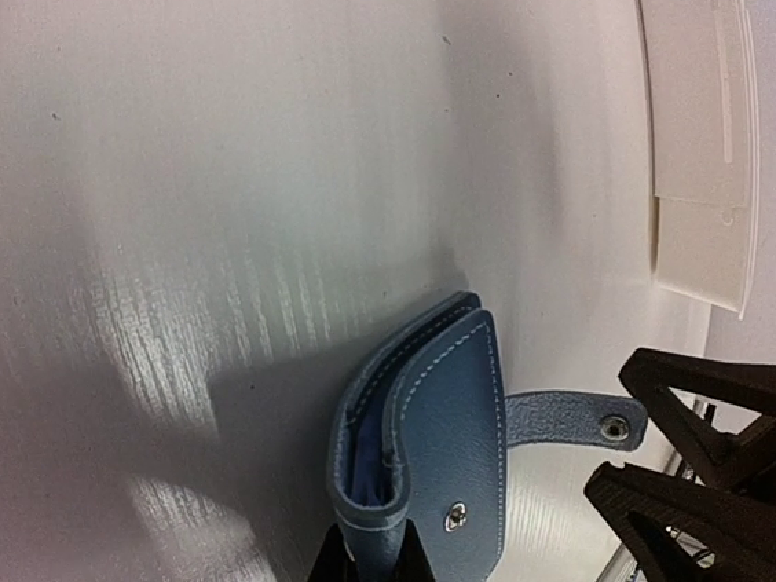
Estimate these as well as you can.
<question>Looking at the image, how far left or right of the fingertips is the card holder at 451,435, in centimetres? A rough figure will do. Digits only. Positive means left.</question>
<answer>-2</answer>
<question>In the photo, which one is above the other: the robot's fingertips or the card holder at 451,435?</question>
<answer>The card holder at 451,435.</answer>
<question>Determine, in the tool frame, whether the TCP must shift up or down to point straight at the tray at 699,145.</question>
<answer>up</answer>
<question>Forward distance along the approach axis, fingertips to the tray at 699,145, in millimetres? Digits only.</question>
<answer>161</answer>
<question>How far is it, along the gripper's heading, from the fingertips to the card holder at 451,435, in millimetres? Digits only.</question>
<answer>23</answer>
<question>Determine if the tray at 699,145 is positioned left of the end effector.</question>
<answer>No.</answer>
